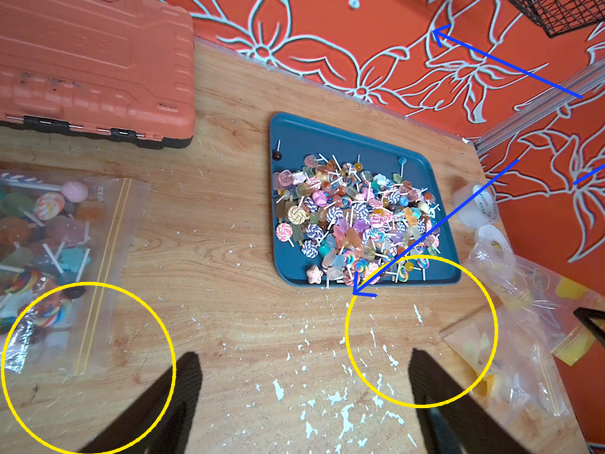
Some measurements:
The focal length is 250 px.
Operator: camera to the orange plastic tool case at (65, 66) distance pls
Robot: Around 25cm.
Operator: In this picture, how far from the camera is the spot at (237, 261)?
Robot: The camera is 32cm from the spot at (237, 261).
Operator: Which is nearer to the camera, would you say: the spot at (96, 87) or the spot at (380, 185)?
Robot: Going with the spot at (96, 87).
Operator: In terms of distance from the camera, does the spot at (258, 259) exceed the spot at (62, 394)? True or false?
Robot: True
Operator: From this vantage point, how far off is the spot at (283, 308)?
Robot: The depth is 33cm.
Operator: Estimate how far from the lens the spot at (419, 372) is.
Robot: It's about 9cm away.
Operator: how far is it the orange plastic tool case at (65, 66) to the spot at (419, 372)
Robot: That's roughly 37cm.
